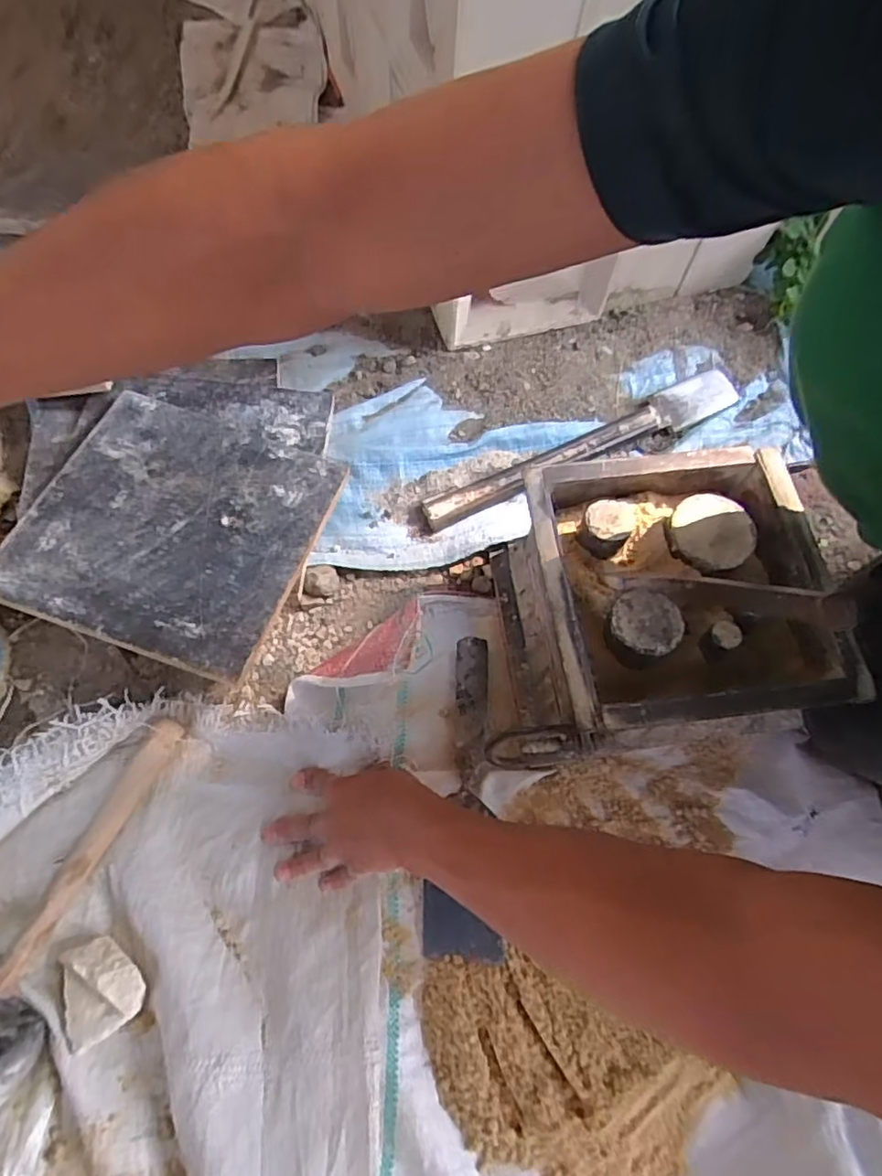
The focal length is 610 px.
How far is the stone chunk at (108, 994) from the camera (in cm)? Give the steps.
Edge pixels: (100, 936), (100, 1042)
Real size ≈ 8.2 cm
Size in pixels = 1042 - 936 = 106 px
Depth = focal length · real size / size in pixels = 610 · 8.2 / 106 = 47.2 cm
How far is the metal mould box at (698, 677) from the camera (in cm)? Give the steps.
Edge pixels: (498, 602), (853, 602)
Real size ≈ 33.0 cm
Size in pixels = 853 - 498 = 355 px
Depth = focal length · real size / size in pixels = 610 · 33.0 / 355 = 56.7 cm
